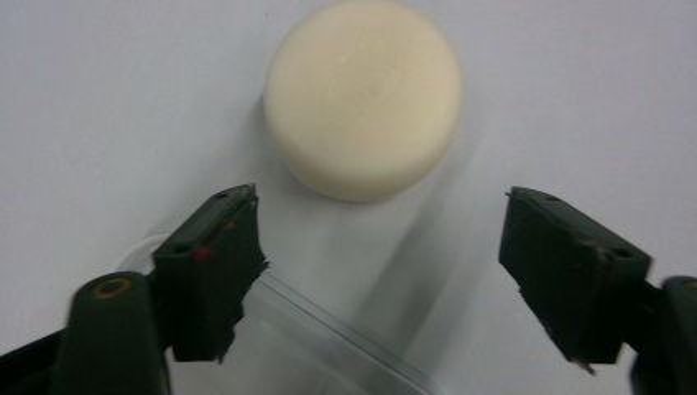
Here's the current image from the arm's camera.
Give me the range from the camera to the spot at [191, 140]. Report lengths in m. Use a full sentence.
The spot at [191, 140] sits 0.151 m from the camera.
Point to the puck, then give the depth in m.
[362, 92], 0.110 m
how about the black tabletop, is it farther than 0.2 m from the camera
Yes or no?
The camera can't see the black tabletop from here.
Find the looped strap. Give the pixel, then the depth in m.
This image doesn't seem to have a looped strap in it.
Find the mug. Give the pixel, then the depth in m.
I can't find the mug in this picture.
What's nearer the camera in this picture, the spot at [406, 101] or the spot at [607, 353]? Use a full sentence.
Of the two, the spot at [406, 101] and the spot at [607, 353], the one nearest the camera is the spot at [607, 353].
